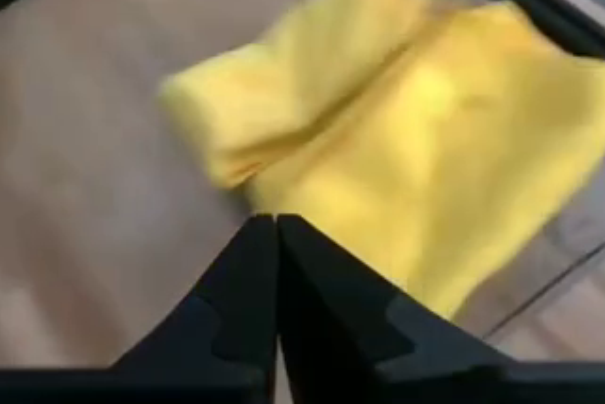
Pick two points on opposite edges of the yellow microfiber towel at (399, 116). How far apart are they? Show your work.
Real size ≈ 17.3 cm
Endpoints: (264, 38), (558, 207)
Apparent size = √((558 - 264)² + (207 - 38)²) = 339 px
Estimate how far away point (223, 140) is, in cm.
31.3
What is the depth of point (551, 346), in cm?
31.0
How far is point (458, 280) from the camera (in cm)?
25.5
